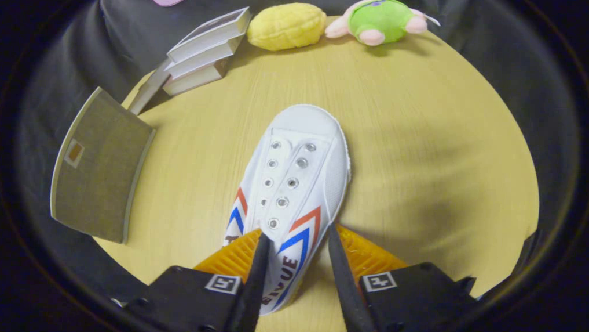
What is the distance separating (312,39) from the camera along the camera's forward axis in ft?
1.00

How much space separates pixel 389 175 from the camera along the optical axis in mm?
186

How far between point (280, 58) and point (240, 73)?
3.52 inches

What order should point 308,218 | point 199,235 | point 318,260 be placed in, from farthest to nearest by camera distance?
point 199,235 → point 318,260 → point 308,218

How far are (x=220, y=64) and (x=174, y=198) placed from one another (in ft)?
1.05

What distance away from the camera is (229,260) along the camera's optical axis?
0.329ft

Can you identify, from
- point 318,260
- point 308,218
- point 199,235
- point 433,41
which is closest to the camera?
point 308,218

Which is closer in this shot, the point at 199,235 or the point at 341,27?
the point at 199,235

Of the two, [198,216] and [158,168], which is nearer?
[198,216]

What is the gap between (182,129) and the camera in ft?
1.01

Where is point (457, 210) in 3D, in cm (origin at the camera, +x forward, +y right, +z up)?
(14.5, 17.6, -6.0)

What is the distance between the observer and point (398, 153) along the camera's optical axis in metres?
0.19

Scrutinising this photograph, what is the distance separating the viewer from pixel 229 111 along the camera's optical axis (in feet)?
0.96

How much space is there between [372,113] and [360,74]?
0.309ft

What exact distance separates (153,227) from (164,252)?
0.174 feet

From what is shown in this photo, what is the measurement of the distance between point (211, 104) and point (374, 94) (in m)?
0.28

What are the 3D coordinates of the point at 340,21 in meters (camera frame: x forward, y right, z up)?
(0.280, 0.093, 0.351)

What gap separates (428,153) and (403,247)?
124 mm

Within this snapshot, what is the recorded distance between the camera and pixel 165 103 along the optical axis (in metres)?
0.37

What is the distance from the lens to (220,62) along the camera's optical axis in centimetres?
33.7

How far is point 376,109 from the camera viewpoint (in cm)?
22.2

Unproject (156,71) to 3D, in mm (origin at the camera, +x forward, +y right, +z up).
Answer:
(317, -349, 261)
